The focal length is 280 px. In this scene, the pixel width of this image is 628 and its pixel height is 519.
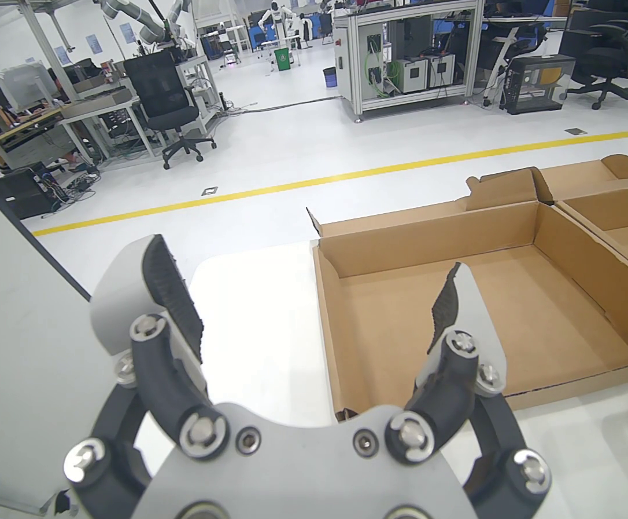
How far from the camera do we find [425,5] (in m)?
2.298

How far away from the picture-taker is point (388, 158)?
225.3cm

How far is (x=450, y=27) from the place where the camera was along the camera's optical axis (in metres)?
3.117

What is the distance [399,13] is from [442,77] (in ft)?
2.578

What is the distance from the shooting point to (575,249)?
0.329 meters

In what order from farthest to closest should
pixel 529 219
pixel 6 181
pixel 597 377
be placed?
pixel 6 181
pixel 529 219
pixel 597 377

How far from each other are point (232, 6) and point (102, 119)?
4.150 metres

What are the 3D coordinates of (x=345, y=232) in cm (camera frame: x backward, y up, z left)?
(-42.0, 4.1, -4.8)

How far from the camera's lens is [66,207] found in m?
2.657

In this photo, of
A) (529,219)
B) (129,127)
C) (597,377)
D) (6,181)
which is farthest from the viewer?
(129,127)

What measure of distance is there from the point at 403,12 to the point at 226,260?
3049 millimetres

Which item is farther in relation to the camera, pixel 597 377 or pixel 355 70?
pixel 355 70

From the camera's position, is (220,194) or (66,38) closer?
(220,194)

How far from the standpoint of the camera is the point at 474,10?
7.778 ft

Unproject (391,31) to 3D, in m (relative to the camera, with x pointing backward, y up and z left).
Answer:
(-2.790, 2.434, -0.837)

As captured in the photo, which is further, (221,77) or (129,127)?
(221,77)

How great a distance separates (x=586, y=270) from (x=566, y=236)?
0.156 ft

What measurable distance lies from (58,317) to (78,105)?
385.4cm

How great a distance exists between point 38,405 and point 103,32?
18.060 ft

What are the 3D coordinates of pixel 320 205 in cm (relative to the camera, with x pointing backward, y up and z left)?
(-191.6, 37.2, -4.7)

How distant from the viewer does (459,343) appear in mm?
85

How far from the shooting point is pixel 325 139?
8.898 feet

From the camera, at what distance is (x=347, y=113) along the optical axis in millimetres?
3190
